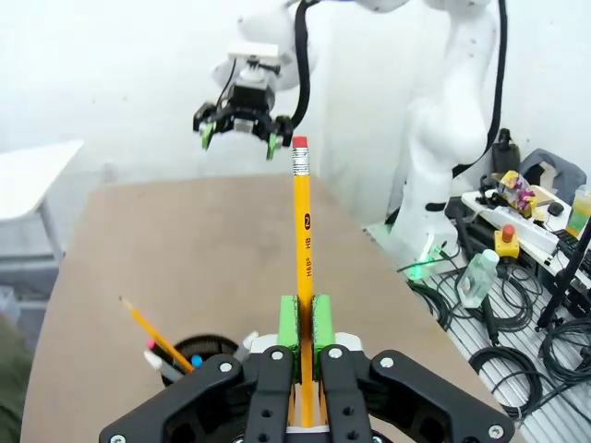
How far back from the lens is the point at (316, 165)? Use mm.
The point at (316, 165) lies at roughly 2069 millimeters from the camera.

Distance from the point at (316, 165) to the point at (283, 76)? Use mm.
distance from the point at (283, 76) to the point at (316, 165) is roughly 1522 millimeters

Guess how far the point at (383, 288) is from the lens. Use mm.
The photo places the point at (383, 288) at a depth of 527 millimeters.

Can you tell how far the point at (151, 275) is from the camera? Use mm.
The distance between the lens and the point at (151, 275) is 508 millimeters.

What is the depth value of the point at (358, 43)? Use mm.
From where the picture was taken, the point at (358, 43) is about 1710 millimeters away.

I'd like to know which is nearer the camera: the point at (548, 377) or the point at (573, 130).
The point at (548, 377) and the point at (573, 130) differ in depth, and the closer of them is the point at (548, 377).

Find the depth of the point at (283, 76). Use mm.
From the lens, the point at (283, 76) is about 558 millimeters away.

